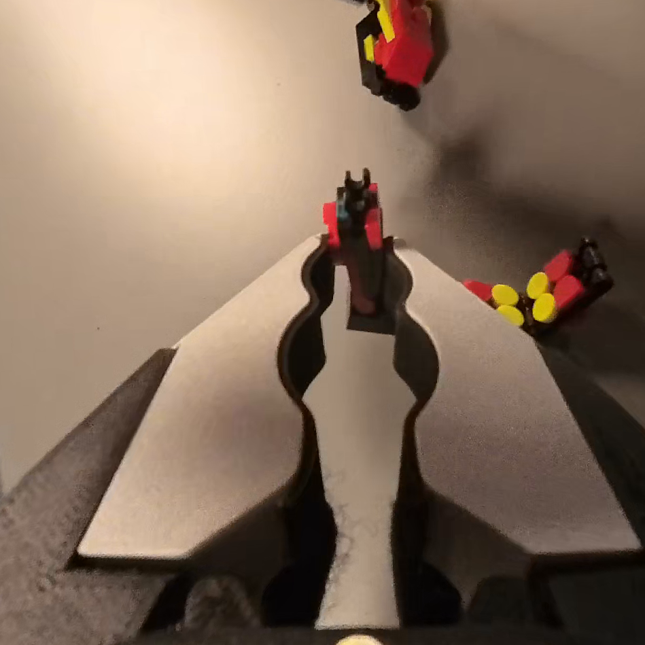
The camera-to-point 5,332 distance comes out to 225 mm.
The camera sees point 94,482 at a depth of 76 mm.
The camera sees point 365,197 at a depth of 126 mm.
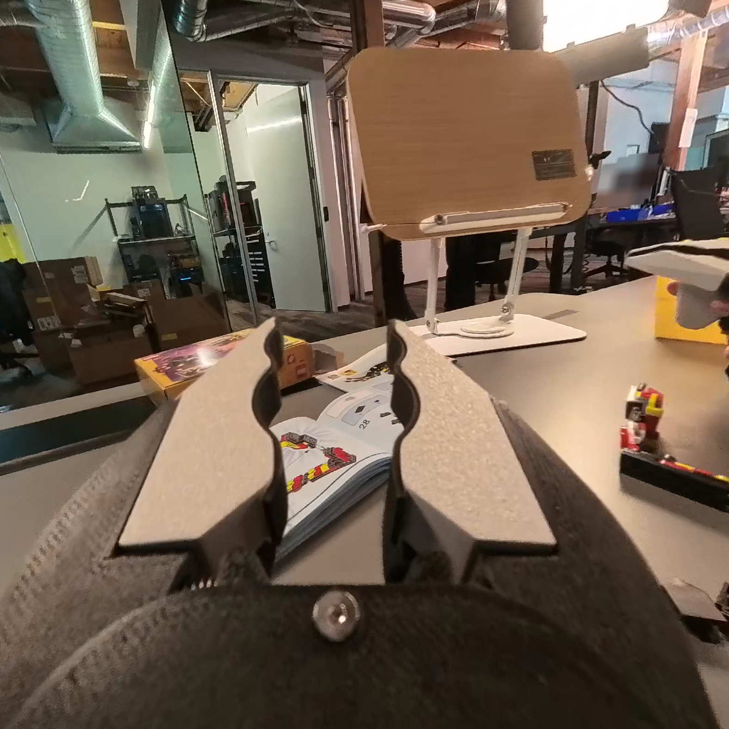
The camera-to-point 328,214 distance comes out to 4188 mm.
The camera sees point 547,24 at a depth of 780 mm.
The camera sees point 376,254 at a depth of 3078 mm.
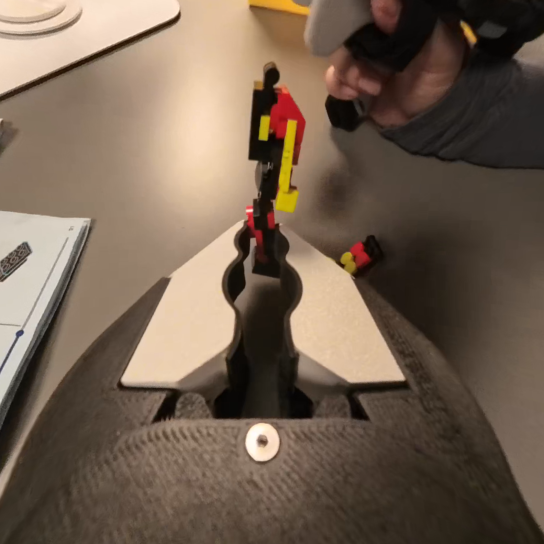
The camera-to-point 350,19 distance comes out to 131 mm.
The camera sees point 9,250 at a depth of 148 mm.
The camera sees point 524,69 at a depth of 175 mm.
